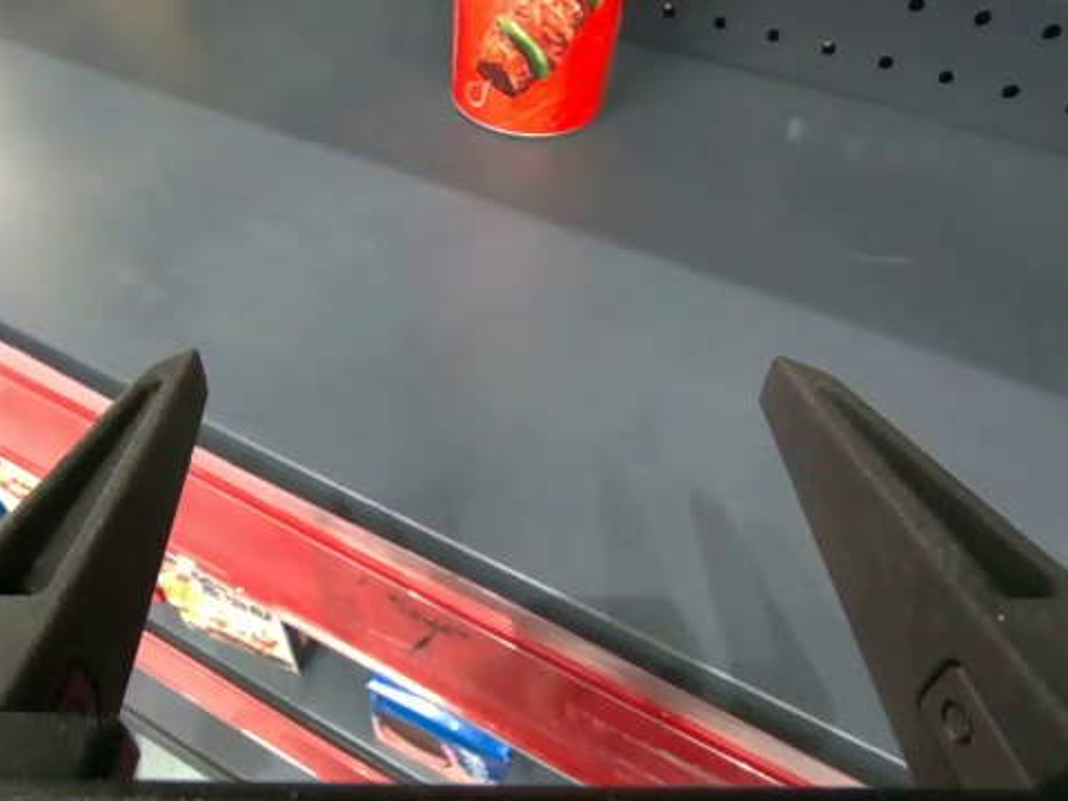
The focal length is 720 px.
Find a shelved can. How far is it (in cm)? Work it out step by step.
Location: (532, 43)
Endpoints: (452, 67), (608, 67)
Span in the image = 608 - 452 = 156 px
Real span ≈ 6.6 cm
Depth = focal length · real span / span in the image = 720 · 6.6 / 156 = 30.5 cm
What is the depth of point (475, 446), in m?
0.223
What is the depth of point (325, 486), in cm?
21.7
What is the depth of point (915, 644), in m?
0.085
